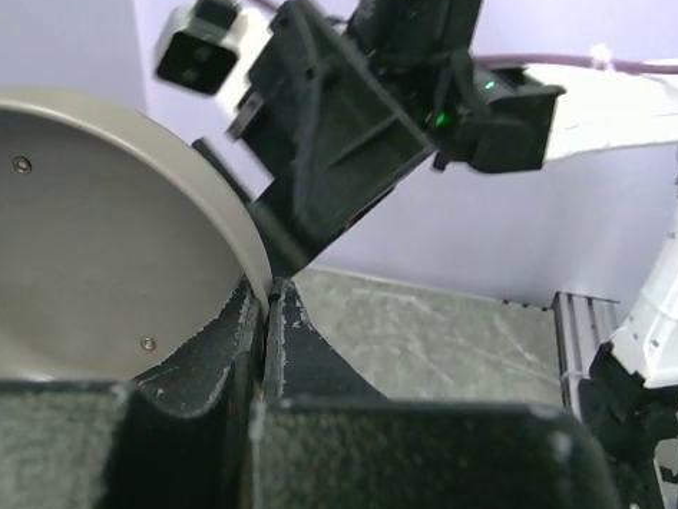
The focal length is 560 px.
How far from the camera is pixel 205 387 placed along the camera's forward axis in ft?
0.255

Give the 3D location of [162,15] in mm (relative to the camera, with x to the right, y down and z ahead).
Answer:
(-273, -371, 830)

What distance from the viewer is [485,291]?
0.974 m

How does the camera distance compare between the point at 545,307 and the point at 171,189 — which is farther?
the point at 545,307

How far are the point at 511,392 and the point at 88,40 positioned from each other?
75.3 centimetres

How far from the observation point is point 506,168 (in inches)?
14.91

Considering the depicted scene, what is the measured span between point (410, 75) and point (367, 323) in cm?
55.2

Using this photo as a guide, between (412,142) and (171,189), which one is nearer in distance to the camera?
(171,189)

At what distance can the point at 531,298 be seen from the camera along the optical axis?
0.960 metres

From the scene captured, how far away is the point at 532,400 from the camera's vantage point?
0.756 meters

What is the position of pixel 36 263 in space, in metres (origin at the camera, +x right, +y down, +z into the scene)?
(-0.081, 0.002, 0.145)

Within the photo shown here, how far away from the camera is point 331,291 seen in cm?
91.3

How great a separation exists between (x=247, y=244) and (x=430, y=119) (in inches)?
10.18

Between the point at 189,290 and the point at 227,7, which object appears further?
the point at 227,7

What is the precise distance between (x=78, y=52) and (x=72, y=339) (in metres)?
0.710

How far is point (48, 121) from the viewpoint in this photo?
0.121m

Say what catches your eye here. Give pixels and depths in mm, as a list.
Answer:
- lid (37, 248): 142 mm

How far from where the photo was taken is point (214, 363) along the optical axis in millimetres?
88
